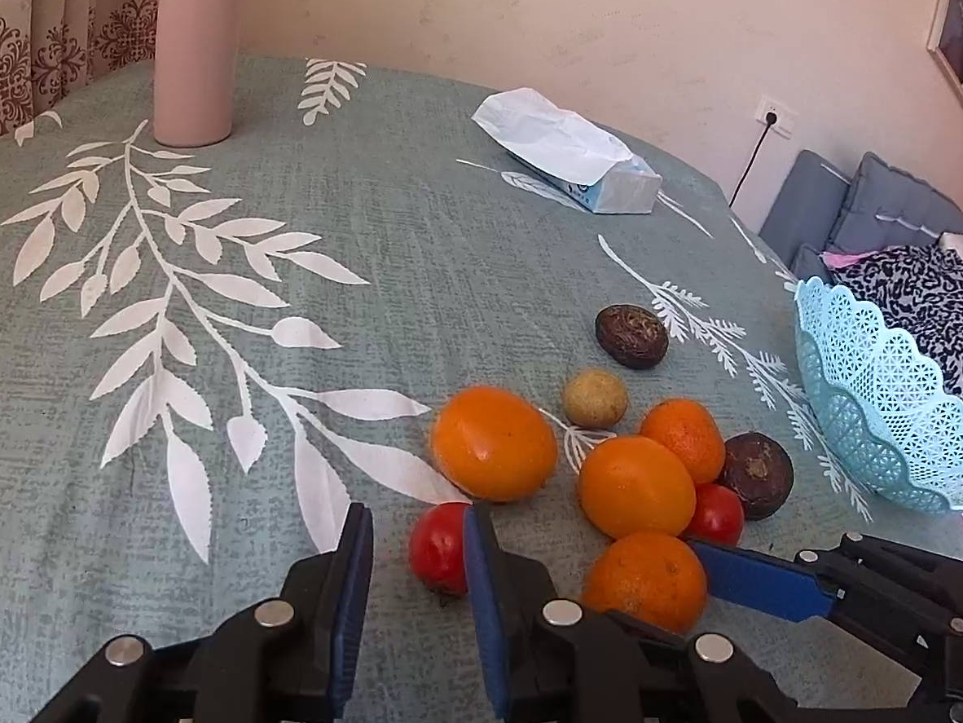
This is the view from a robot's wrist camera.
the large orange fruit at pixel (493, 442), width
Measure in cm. Approximately 4.0 cm.
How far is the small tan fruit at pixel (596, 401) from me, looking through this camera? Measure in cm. Maybe 19.2 cm.
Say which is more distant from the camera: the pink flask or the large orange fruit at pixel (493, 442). That would be the pink flask.
